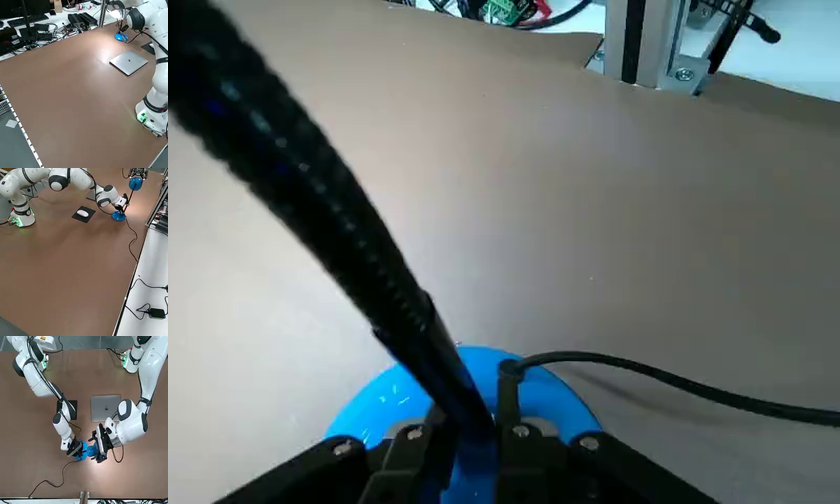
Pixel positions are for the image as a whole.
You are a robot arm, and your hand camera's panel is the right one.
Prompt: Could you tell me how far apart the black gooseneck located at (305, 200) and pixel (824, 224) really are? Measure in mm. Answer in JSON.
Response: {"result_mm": 250}

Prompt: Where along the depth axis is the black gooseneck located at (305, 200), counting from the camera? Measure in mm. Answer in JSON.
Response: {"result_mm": 46}

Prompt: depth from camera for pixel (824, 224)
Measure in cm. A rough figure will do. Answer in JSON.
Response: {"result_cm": 21}

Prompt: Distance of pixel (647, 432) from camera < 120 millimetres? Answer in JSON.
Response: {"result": false}

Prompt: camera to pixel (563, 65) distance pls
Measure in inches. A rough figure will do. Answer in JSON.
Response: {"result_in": 12}

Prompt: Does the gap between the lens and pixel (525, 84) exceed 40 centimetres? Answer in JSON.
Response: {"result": false}

